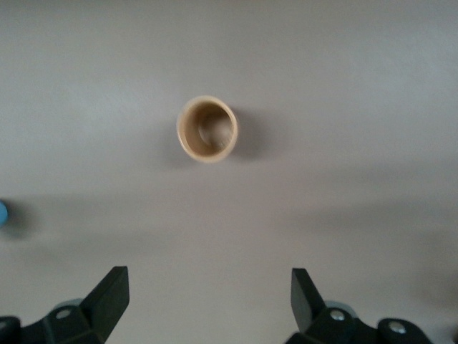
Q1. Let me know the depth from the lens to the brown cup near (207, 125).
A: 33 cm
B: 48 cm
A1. B: 48 cm

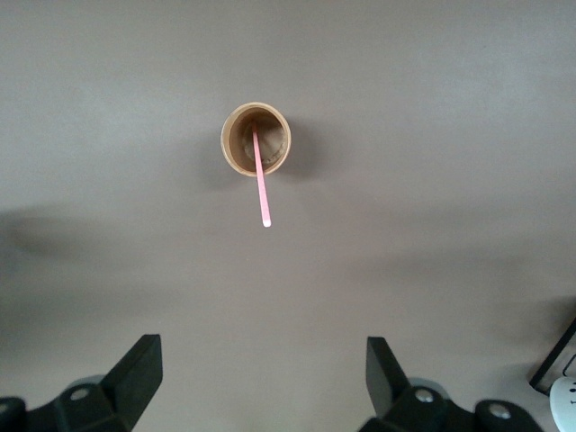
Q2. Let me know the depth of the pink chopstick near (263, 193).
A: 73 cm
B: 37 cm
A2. B: 37 cm

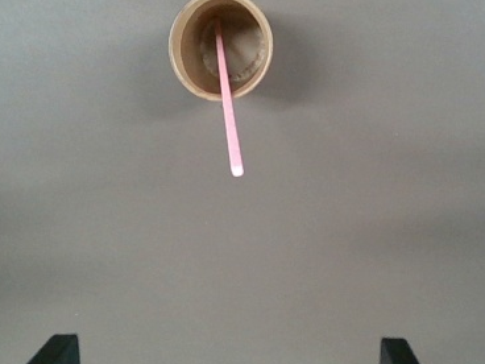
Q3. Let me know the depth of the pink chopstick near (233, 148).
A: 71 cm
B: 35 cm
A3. B: 35 cm

